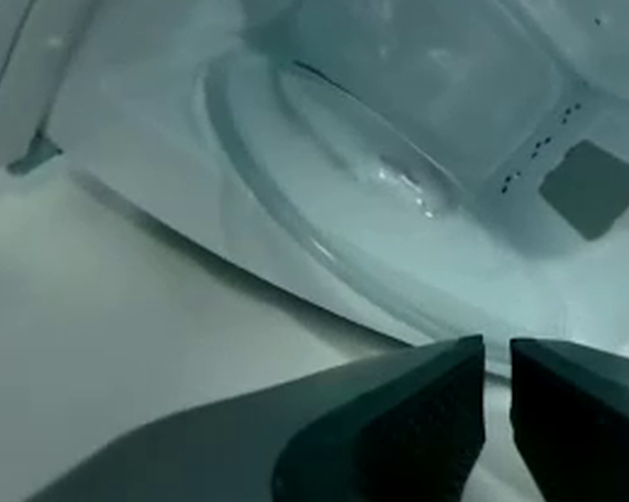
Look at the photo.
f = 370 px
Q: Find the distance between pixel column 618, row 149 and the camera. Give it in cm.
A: 21 cm from the camera.
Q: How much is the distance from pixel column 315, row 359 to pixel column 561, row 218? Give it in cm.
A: roughly 23 cm
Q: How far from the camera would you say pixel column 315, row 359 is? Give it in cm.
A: Maybe 16 cm.
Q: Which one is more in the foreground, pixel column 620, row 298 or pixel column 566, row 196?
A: Pixel column 620, row 298 is the nearer one.
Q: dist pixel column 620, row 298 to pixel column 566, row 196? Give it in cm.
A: I get 11 cm.
